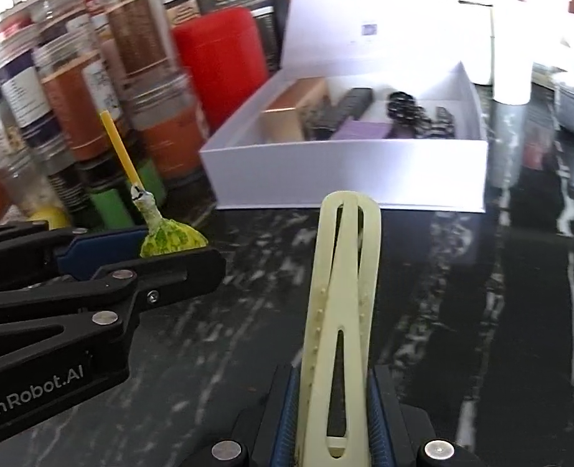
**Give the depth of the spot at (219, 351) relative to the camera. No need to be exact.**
222 millimetres.

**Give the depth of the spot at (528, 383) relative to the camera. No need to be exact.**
155 millimetres.

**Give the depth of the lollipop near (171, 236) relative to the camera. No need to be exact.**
150 millimetres.

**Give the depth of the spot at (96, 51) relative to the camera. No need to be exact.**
287 millimetres.

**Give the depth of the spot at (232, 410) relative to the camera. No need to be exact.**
189 millimetres.

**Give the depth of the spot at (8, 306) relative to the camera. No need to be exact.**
83 millimetres.

